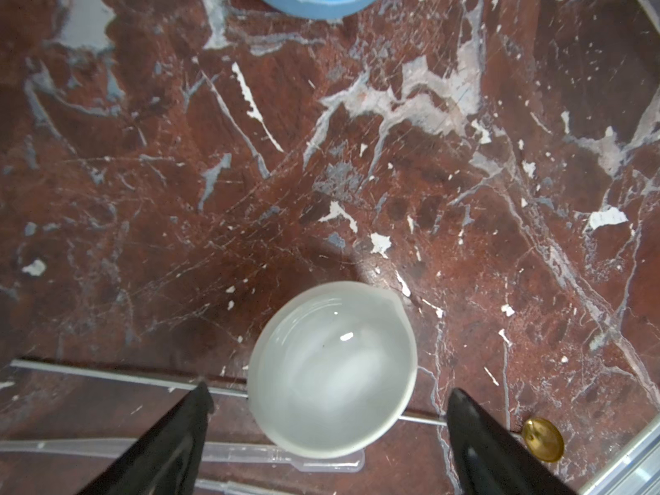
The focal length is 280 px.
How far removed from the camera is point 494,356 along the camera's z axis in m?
0.151

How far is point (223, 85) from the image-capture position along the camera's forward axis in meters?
0.099

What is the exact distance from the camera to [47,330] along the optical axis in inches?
3.90

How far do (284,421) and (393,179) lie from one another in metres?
0.100

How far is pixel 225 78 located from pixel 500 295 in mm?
155

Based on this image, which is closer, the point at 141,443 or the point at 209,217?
the point at 141,443

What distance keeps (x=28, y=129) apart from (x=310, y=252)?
0.329ft

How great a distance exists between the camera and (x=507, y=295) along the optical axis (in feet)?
0.480

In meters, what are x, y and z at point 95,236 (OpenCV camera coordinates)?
(-0.083, -0.004, 0.098)

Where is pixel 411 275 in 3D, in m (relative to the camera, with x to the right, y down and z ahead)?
(0.038, 0.012, 0.131)

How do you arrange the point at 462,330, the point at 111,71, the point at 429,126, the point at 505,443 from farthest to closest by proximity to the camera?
the point at 462,330
the point at 429,126
the point at 111,71
the point at 505,443

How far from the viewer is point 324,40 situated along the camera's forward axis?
0.341 ft

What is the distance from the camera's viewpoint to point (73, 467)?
10.9 cm

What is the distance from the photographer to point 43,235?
0.094 metres

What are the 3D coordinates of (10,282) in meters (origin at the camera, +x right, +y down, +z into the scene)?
(-0.109, 0.011, 0.094)

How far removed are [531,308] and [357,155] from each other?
124mm

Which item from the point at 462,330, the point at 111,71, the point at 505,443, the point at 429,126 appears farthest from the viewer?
the point at 462,330

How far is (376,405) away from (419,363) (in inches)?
1.42

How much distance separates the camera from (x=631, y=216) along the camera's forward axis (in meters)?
0.157

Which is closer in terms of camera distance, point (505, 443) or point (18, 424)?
point (505, 443)

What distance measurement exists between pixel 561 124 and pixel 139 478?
201 millimetres

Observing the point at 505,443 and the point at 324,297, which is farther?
the point at 324,297

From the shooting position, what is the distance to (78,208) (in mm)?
95
